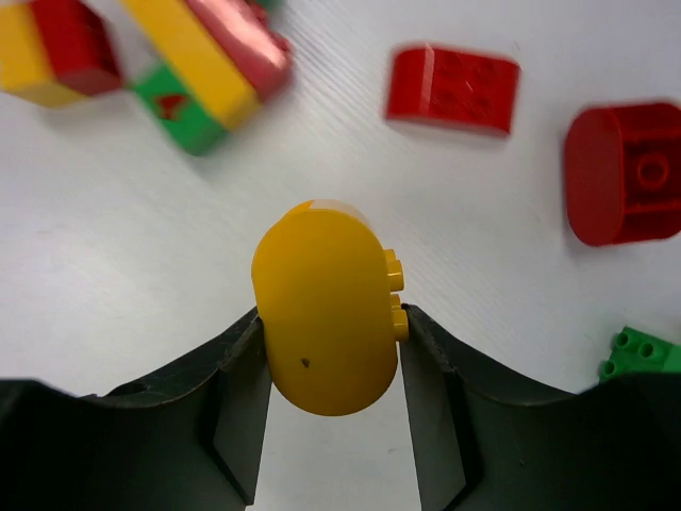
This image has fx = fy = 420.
the green lego seen at (x=187, y=122) camera distance (m): 0.16
